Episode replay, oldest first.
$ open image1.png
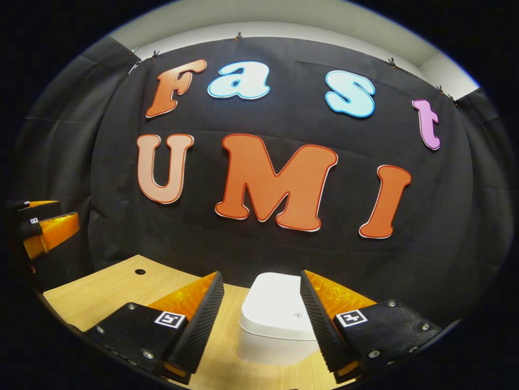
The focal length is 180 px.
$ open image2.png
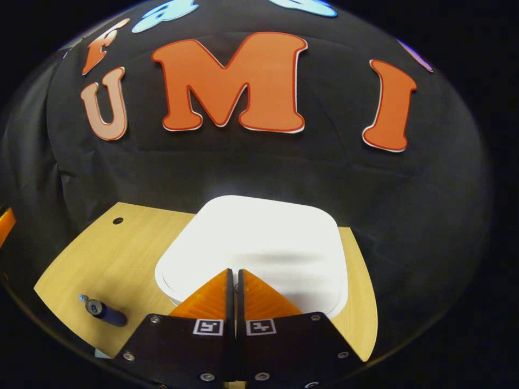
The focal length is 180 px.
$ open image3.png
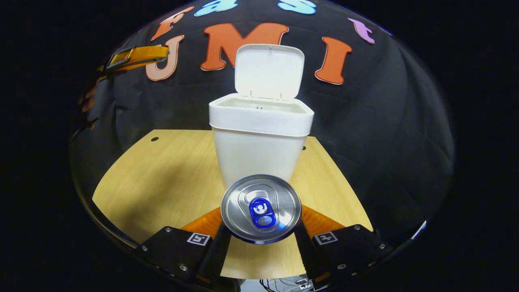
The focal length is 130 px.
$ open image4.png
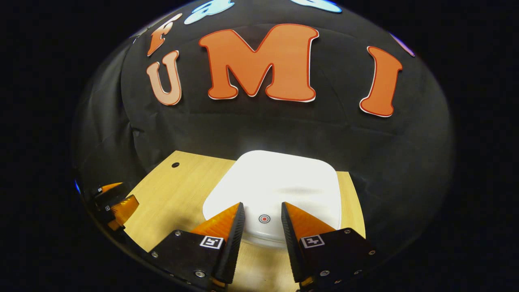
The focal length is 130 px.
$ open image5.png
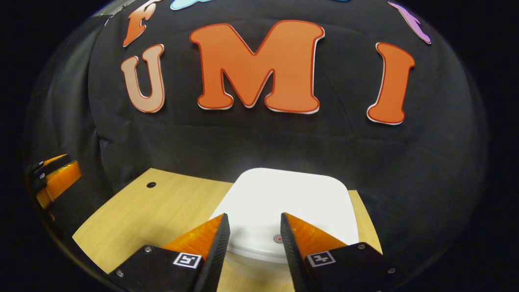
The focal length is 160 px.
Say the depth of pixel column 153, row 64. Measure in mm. 352 millimeters
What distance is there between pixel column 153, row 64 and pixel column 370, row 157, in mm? 795 millimeters
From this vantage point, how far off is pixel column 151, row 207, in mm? 477 millimeters
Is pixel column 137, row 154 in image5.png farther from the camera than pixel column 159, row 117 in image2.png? yes
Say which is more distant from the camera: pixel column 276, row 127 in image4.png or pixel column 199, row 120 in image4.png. pixel column 199, row 120 in image4.png
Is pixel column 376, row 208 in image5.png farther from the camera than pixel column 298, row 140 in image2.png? yes
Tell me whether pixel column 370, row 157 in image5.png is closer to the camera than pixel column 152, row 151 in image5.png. yes
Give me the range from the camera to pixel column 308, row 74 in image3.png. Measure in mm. 406 millimeters
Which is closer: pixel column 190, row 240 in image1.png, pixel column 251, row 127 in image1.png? pixel column 251, row 127 in image1.png
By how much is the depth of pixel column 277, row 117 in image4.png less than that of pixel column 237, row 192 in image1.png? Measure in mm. 142 millimeters
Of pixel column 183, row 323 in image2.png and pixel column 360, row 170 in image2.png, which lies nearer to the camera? pixel column 183, row 323 in image2.png
